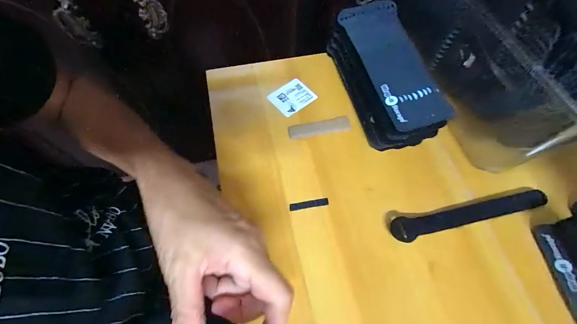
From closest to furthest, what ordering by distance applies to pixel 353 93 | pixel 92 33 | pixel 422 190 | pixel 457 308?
1. pixel 457 308
2. pixel 422 190
3. pixel 353 93
4. pixel 92 33

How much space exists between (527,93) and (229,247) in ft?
1.30

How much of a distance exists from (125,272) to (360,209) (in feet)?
0.92

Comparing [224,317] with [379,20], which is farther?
[379,20]

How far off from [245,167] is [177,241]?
0.575 ft

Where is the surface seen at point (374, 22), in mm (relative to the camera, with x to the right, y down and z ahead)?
(124, -201, 391)

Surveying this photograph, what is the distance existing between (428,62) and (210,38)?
368 mm

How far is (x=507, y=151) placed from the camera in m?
0.36

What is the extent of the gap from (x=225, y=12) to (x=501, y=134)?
454 millimetres

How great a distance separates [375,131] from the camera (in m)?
0.36

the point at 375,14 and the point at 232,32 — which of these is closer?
the point at 375,14

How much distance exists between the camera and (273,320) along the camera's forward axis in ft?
0.56

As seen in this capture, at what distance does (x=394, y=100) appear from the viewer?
325mm

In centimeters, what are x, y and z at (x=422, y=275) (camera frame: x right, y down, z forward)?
(14.7, 12.4, 29.6)

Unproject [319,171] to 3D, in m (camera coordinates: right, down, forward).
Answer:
(0.040, 0.013, 0.347)

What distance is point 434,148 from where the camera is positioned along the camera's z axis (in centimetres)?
35.9

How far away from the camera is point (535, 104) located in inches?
13.04

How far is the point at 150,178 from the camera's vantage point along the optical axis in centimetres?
19.4

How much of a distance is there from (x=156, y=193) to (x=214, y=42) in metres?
0.40

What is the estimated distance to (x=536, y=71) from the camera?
0.32 meters

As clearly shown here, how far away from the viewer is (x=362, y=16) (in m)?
0.39

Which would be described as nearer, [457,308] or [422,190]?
[457,308]

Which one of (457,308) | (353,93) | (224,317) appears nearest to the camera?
(224,317)
